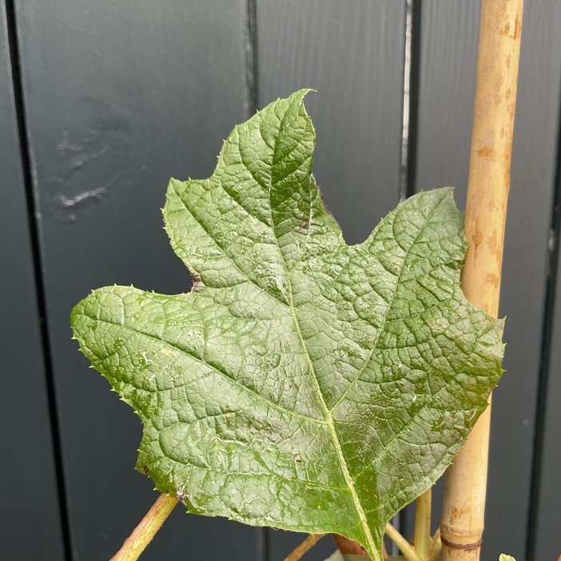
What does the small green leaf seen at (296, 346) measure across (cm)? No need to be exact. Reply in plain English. I'd estimate 11 cm.
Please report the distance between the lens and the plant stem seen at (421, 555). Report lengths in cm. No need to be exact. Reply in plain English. Its depth is about 28 cm.
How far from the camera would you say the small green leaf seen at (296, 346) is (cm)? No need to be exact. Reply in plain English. It's roughly 26 cm from the lens.
